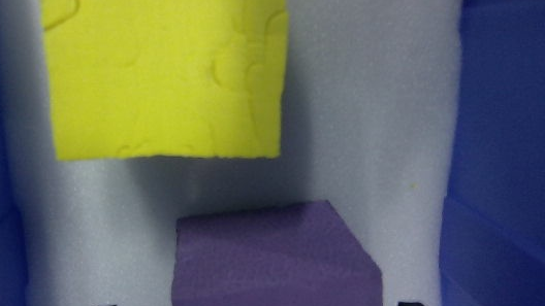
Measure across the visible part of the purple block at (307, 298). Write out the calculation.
True size ≈ 5.8 cm
Edge pixels: (173, 303), (382, 296)
Size in the image = √((382 - 173)² + (303 - 296)²) = 209 px
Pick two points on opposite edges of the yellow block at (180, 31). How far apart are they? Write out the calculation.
True size ≈ 5.9 cm
Edge pixels: (44, 37), (287, 28)
Size in the image = √((287 - 44)² + (37 - 28)²) = 243 px
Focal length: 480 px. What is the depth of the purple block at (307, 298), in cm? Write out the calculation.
Depth = focal length · true size / size in the image = 480 · 5.8 / 209 = 13.3 cm
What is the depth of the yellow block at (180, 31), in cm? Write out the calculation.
Depth = focal length · true size / size in the image = 480 · 5.9 / 243 = 11.7 cm
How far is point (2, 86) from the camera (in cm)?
17.6
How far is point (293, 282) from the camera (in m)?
0.132
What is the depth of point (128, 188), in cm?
18.5
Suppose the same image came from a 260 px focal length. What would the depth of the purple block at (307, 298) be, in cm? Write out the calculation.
Depth = focal length · true size / size in the image = 260 · 5.8 / 209 = 7.2 cm
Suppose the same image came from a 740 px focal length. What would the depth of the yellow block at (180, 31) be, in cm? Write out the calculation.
Depth = focal length · true size / size in the image = 740 · 5.9 / 243 = 18.0 cm
